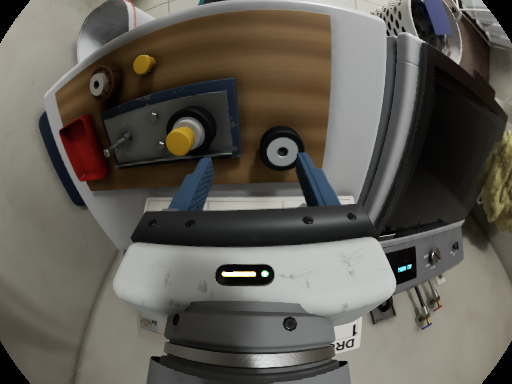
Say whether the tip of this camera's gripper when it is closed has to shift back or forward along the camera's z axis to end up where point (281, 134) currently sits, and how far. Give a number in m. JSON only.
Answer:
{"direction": "forward", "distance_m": 0.044}

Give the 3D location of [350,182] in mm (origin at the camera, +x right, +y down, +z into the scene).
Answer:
(177, -18, 302)

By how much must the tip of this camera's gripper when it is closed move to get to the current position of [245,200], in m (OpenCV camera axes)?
(-0.017, 0.041, 0.157)

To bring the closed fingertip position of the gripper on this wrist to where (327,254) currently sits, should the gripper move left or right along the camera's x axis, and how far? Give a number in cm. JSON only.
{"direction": "right", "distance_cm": 2.7}

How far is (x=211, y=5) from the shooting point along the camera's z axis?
0.137 meters

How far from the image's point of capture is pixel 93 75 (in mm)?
139

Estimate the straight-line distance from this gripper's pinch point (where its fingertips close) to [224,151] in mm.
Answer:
86

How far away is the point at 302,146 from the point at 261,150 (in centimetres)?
5.2

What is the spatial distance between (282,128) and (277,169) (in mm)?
55

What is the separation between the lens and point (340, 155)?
270 millimetres

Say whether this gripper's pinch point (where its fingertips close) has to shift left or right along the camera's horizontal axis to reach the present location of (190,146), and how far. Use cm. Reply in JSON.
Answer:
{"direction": "left", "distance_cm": 6.2}

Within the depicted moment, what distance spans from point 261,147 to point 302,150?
0.172ft

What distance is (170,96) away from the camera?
0.190 meters

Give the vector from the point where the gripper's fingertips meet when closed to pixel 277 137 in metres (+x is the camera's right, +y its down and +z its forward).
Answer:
(0.028, -0.040, 0.047)

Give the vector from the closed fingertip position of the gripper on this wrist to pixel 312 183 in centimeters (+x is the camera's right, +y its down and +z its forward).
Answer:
(3.9, 2.0, -4.7)

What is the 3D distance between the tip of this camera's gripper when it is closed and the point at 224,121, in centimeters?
8.9

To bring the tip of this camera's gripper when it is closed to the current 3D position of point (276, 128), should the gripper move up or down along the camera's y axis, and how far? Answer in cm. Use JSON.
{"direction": "up", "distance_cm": 5.4}

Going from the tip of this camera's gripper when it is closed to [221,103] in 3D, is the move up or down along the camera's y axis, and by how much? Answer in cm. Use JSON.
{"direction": "up", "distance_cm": 8.2}

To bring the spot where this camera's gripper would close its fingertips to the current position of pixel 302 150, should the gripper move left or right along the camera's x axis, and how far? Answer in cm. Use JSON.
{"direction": "right", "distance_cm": 6.1}

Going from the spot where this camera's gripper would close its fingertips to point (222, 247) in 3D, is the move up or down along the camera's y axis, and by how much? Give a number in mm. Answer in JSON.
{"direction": "down", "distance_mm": 47}
